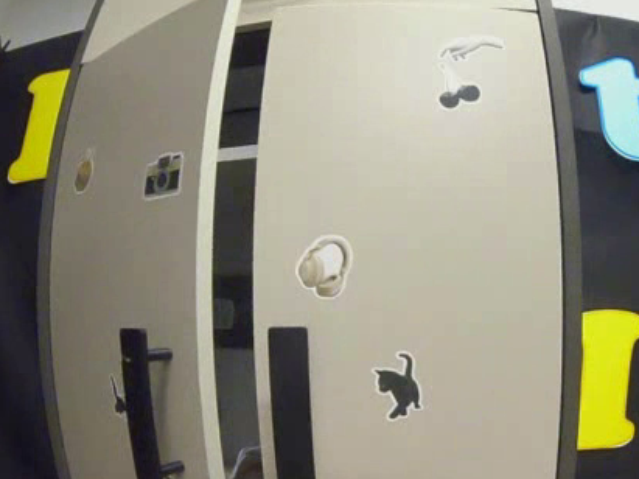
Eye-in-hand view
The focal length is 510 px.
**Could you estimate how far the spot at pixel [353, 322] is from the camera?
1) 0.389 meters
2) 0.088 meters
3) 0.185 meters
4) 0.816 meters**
1) 0.389 meters

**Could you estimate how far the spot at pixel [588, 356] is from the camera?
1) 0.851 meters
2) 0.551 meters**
1) 0.851 meters

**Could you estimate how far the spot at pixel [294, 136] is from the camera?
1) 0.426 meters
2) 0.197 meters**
1) 0.426 meters

